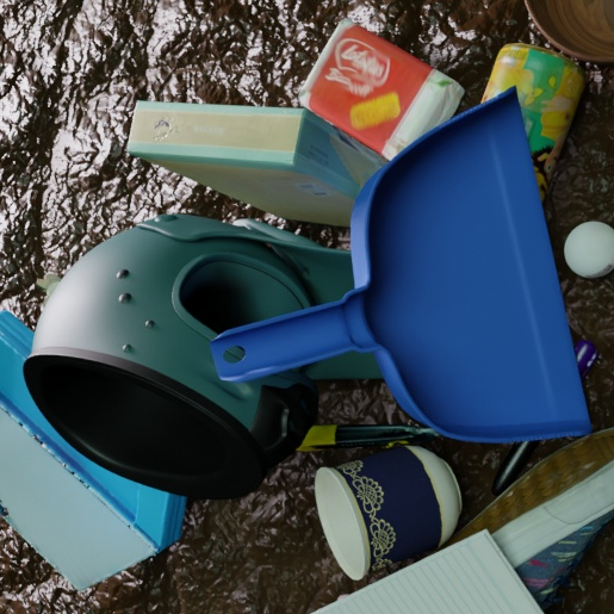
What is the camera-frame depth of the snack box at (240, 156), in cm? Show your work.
Opposite edges: (137, 101), (358, 194)
Real size parallel to the image plane ≈ 17.3 cm
Size in the image = √((358 − 137)² + (194 − 101)²) = 240 px
Focal length ≈ 1090 px
Depth = focal length × real size / size in the image = 1090 × 17.3 / 240 = 78.6 cm
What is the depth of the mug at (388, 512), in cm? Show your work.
Opposite edges: (322, 530), (458, 485)
Real size parallel to the image plane ≈ 10.7 cm
Size in the image = √((458 − 322)² + (530 − 485)²) = 143 px
Depth = focal length × real size / size in the image = 1090 × 10.7 / 143 = 81.6 cm
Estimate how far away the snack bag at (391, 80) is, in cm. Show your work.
Opposite edges: (327, 43), (452, 116)
Real size parallel to the image plane ≈ 11.4 cm
Size in the image = √((452 − 327)² + (116 − 43)²) = 145 px
Depth = focal length × real size / size in the image = 1090 × 11.4 / 145 = 85.7 cm
